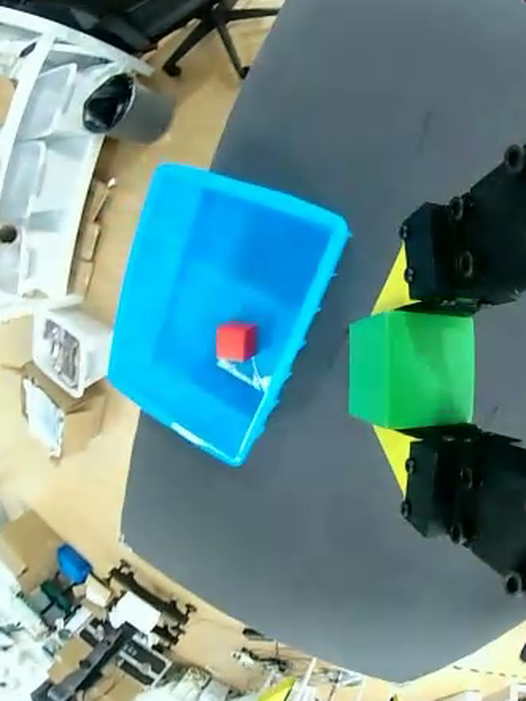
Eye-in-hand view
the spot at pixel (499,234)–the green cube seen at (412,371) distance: 1.9 inches
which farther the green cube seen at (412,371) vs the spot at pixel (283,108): the spot at pixel (283,108)
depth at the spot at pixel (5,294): 43.6 inches
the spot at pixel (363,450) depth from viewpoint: 12.3 inches
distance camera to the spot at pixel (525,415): 9.5 inches
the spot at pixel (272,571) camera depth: 15.8 inches
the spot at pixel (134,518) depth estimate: 19.3 inches
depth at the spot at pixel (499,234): 2.2 inches
